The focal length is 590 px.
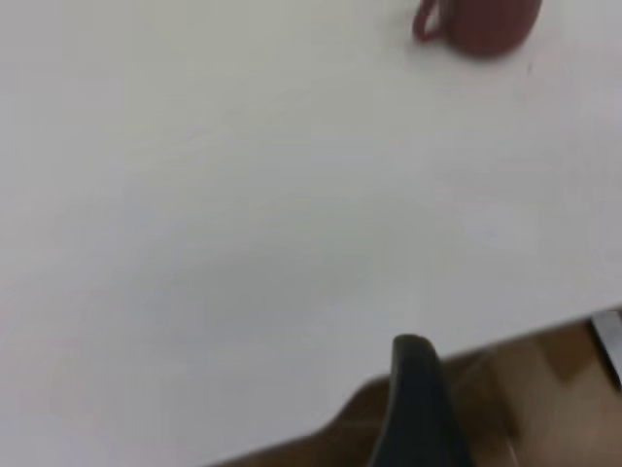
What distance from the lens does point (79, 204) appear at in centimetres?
52.5

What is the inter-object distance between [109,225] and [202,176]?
0.091m

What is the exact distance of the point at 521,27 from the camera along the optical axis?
552 millimetres

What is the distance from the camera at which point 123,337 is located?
47.5cm

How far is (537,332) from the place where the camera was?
482 millimetres

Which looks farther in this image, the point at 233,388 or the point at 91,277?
the point at 91,277

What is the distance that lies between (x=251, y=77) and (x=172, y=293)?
231 millimetres

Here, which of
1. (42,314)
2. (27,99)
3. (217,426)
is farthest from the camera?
(27,99)

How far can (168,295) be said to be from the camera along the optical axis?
490 mm

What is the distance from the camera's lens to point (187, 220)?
20.43 inches

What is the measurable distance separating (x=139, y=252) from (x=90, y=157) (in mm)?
110

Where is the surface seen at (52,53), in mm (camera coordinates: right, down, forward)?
(-262, -186, 597)

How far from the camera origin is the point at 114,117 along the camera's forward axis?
56.5 centimetres

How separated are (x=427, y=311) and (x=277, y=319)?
12.1cm

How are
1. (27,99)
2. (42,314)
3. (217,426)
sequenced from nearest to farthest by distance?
1. (217,426)
2. (42,314)
3. (27,99)

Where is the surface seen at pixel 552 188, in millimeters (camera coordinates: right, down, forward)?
(209, -47, 533)

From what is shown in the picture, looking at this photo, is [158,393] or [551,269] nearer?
[158,393]

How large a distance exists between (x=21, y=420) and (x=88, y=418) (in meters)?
0.050

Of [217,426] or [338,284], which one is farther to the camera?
[338,284]

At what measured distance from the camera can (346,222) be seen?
1.699ft

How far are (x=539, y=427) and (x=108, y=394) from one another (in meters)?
0.983

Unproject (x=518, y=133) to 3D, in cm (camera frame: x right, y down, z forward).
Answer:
(18.7, -9.9, 55.7)

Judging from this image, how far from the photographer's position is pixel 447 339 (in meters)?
0.474
